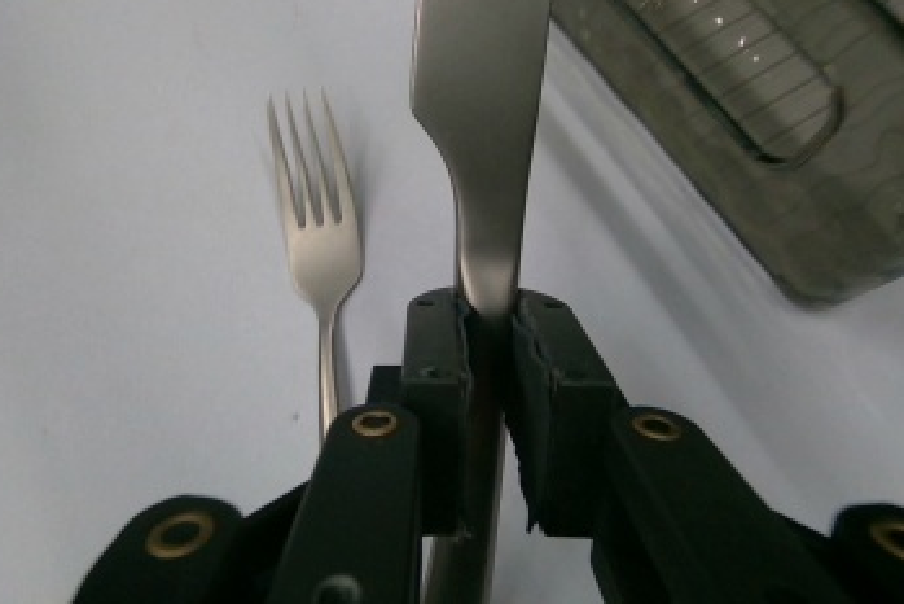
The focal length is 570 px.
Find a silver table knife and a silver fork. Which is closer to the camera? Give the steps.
Silver table knife: pixel (483, 19), depth ≈ 7.3 cm
Silver fork: pixel (319, 208), depth ≈ 17.8 cm
Compare the depths: 7.3 < 17.8
Answer: silver table knife
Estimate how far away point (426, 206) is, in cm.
17.5
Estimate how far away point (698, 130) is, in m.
0.15
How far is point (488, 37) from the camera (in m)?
0.07
